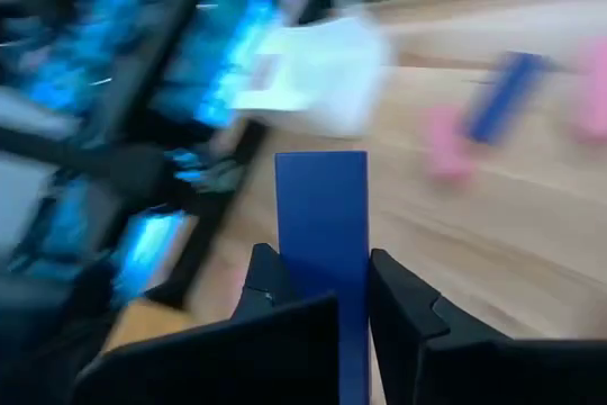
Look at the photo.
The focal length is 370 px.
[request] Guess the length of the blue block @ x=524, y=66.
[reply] 3.0 inches
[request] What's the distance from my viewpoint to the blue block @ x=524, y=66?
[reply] 11.1 inches
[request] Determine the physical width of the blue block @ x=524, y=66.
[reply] 1.0 inches
